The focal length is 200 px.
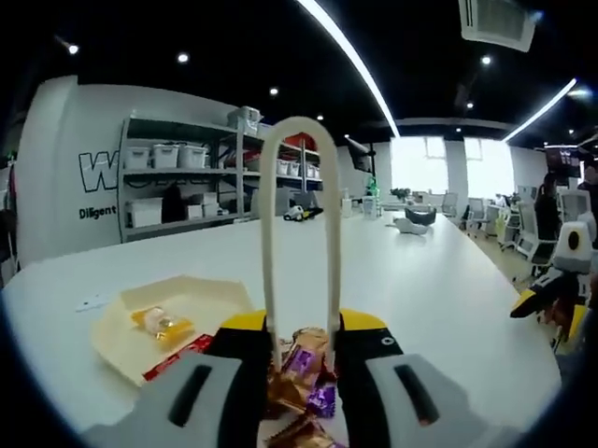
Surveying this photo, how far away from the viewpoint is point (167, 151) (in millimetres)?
1498

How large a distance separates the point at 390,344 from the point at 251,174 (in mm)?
2707

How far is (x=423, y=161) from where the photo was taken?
460.4 centimetres

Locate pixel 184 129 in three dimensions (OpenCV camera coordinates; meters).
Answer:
(-1.358, -1.093, 1.778)

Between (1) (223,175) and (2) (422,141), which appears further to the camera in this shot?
(2) (422,141)

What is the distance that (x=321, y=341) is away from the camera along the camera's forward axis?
5.38 inches

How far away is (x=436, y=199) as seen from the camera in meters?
4.474

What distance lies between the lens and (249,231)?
2.748 feet

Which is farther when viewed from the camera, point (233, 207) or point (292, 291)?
point (233, 207)

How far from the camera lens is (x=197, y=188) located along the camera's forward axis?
2453 mm

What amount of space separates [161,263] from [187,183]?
7.648 feet

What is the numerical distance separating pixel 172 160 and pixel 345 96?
334.1cm

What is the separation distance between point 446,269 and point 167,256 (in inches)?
27.32

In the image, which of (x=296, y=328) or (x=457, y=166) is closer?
(x=296, y=328)

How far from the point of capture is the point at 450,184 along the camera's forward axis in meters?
4.218

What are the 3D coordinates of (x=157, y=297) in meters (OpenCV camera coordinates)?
(-0.207, 0.104, 0.211)

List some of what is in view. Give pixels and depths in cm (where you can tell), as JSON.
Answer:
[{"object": "long white table", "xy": [439, 279], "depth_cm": 27.8}, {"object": "shallow cream container", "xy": [200, 291], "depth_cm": 24.4}, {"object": "red wrapper", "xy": [177, 357]}]

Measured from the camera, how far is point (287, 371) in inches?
4.17
